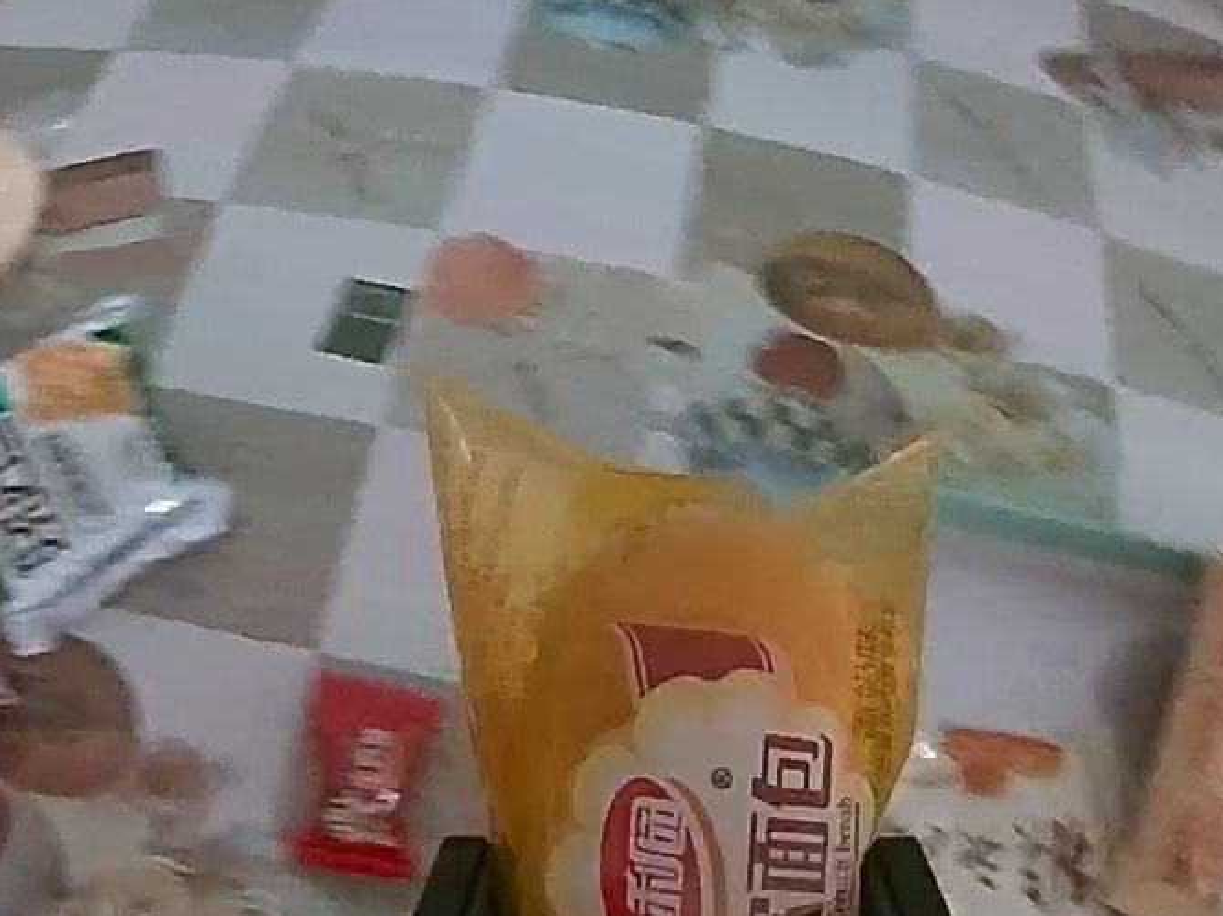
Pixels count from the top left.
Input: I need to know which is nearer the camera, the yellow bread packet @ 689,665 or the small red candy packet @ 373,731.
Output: The yellow bread packet
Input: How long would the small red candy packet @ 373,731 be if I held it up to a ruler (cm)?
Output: Around 4.2 cm
